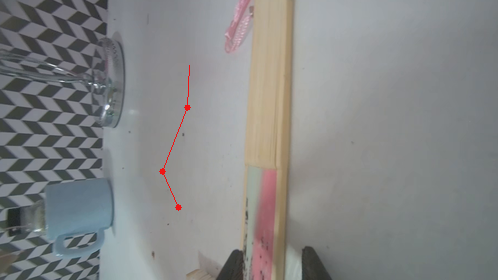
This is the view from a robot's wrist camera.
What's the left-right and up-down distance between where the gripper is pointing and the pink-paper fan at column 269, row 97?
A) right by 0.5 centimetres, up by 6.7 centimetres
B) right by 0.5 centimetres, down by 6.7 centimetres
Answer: A) right by 0.5 centimetres, up by 6.7 centimetres
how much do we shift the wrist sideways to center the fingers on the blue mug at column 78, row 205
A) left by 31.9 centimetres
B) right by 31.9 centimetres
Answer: A) left by 31.9 centimetres
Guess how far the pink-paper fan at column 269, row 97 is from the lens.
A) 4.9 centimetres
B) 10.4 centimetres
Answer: B) 10.4 centimetres
